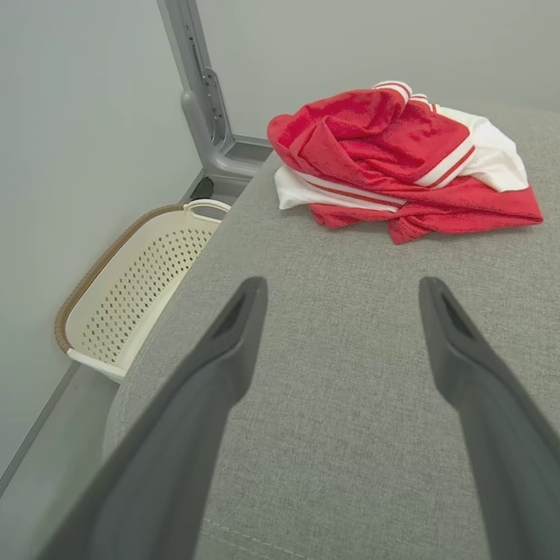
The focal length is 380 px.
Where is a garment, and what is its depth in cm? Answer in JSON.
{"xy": [404, 162], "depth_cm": 30.5}
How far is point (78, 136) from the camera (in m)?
0.508
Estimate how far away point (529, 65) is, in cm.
65.4
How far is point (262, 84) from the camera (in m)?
0.834
